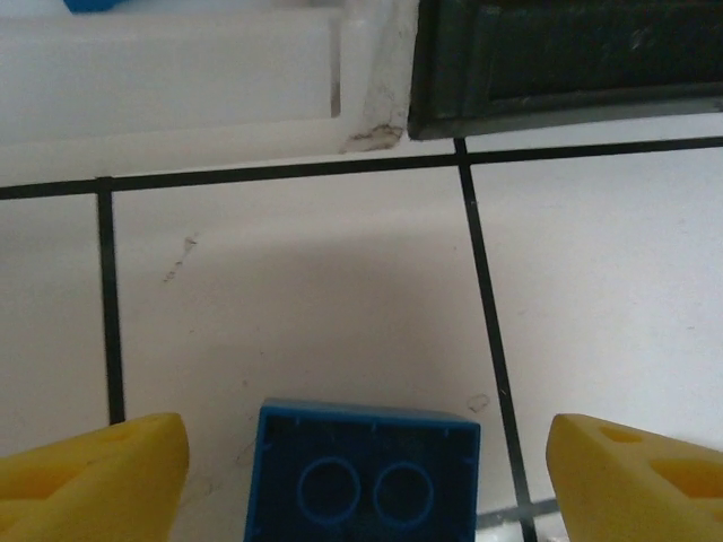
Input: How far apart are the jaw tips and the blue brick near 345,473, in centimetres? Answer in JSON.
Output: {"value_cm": 0.9}
